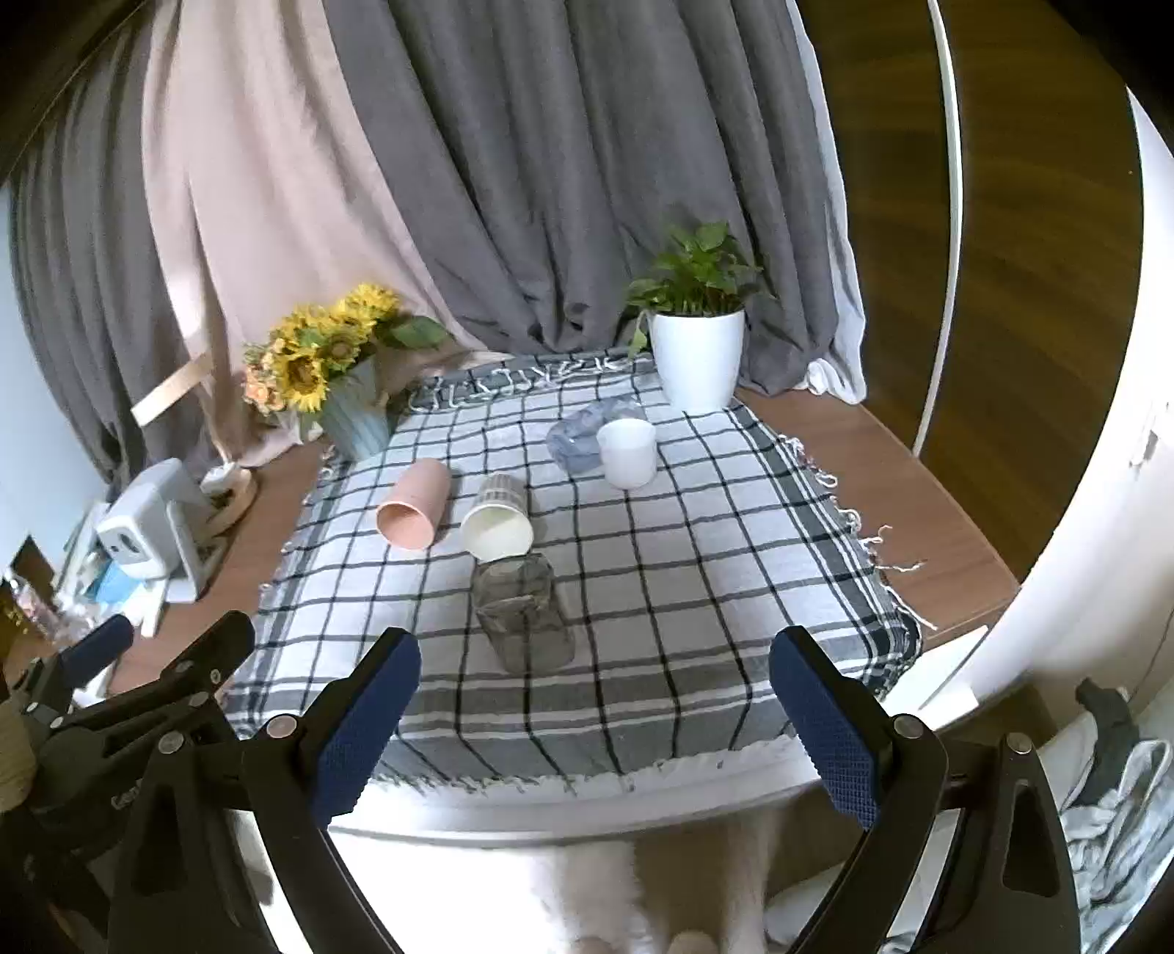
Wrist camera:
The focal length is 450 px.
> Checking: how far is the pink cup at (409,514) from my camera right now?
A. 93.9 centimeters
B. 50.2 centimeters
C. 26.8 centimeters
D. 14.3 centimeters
B.
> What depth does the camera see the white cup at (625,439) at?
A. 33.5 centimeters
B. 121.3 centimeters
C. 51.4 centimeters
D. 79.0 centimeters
C.
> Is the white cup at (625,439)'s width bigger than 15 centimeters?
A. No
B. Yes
A.
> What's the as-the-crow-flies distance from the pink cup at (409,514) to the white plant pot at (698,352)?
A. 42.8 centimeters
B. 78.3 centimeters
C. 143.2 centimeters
A.
